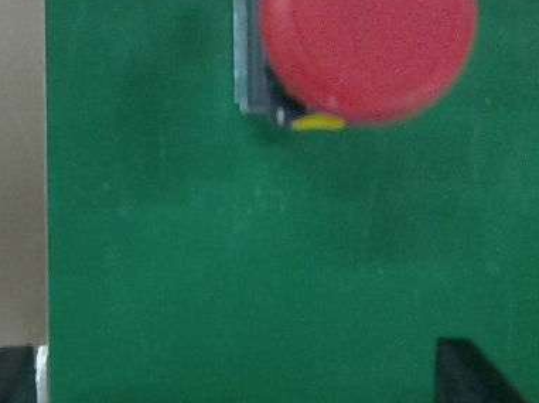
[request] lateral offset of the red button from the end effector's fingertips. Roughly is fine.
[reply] right 26 mm
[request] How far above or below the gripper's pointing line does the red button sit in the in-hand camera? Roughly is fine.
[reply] up 83 mm
